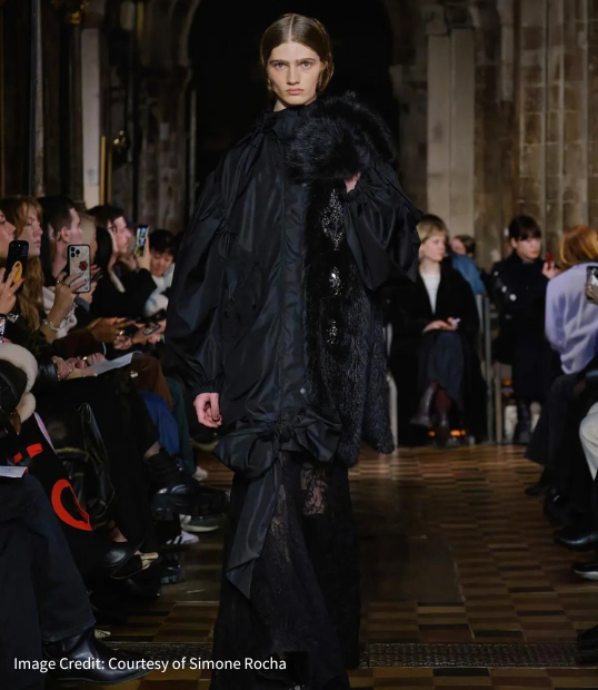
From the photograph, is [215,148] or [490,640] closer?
[490,640]

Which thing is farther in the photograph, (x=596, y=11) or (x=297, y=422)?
(x=596, y=11)

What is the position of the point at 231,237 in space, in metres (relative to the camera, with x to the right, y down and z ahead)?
(-0.18, -0.29, 4.27)

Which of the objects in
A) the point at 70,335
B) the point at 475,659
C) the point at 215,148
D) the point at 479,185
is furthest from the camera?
the point at 215,148

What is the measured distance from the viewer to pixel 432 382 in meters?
11.6

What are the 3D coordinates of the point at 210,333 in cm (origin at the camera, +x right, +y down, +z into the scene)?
(-24, -3, 424)

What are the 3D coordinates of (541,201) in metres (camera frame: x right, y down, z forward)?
(2.41, -1.42, 15.64)

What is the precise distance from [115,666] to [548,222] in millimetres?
11775

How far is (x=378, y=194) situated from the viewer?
170 inches

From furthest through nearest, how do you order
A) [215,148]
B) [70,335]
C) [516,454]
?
[215,148], [516,454], [70,335]

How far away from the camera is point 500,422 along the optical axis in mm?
11719

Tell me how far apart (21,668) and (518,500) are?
4862 mm

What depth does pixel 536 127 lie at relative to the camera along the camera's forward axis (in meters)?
15.7

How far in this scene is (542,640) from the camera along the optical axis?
5168 mm

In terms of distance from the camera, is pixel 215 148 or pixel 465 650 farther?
pixel 215 148

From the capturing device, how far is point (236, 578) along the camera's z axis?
13.4 feet

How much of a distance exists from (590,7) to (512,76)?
385cm

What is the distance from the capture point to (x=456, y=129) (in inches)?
833

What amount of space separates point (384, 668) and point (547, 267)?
6601 mm

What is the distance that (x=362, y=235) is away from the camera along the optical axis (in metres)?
4.27

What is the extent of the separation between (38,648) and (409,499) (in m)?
4.68

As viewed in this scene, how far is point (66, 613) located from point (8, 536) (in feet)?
1.01

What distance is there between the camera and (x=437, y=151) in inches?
843
